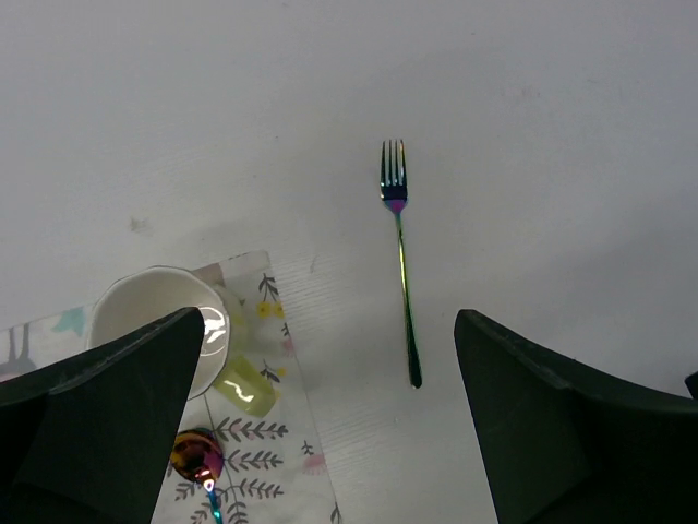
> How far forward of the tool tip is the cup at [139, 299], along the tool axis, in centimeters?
6.6 cm
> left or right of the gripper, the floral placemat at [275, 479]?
Left
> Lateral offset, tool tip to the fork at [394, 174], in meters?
0.049 m to the right
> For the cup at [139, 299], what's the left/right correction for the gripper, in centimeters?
11.9 cm to the left
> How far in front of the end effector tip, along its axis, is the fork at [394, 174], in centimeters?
22.7 cm
